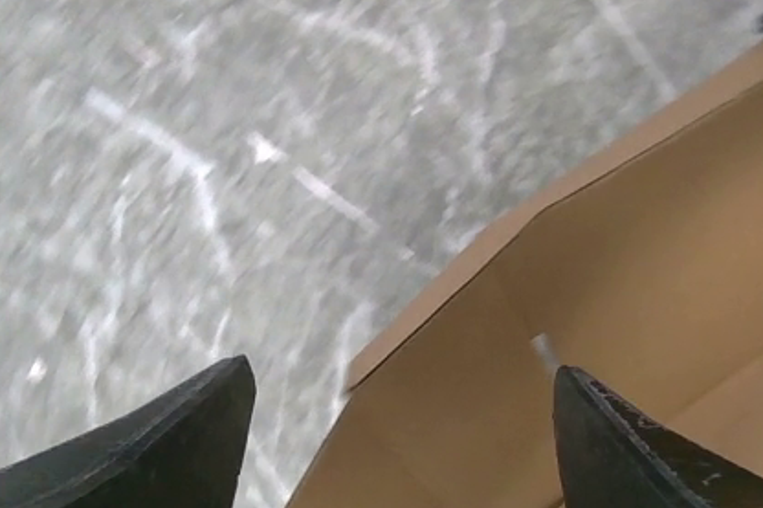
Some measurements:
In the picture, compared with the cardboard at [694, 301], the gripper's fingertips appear lower.
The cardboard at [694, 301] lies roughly 20 centimetres from the fingertips.
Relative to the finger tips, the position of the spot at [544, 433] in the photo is lower.
